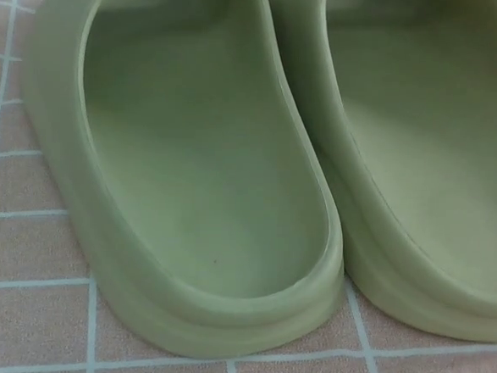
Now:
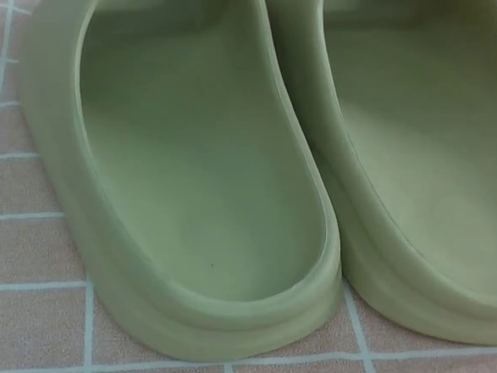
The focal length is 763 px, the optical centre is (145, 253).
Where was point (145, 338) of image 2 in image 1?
[148, 335]
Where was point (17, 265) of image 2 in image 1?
[20, 262]
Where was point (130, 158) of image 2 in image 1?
[133, 156]
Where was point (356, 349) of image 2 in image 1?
[359, 346]
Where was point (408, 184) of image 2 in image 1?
[410, 182]
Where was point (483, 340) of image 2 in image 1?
[485, 337]
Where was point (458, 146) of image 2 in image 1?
[460, 144]
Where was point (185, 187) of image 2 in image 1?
[188, 185]
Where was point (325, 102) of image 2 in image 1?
[328, 101]
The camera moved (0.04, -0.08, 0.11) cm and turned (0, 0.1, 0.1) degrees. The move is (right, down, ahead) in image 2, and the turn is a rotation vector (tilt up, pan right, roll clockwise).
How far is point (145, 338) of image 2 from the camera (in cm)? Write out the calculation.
In image 1: (148, 335)
Lens distortion: small
Without the rotation = (148, 335) rotated by (0, -0.1, -0.1) degrees = (147, 335)
Shift in y = 335 - 338 = -3 px, too small to triangulate
Estimated depth ≈ 26.2 cm
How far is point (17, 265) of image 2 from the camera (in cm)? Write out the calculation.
In image 1: (20, 262)
Lens distortion: small
Without the rotation = (20, 262) rotated by (0, -0.1, -0.1) degrees = (19, 262)
Shift in y = 262 - 265 = -3 px, too small to triangulate
Estimated depth ≈ 29.9 cm
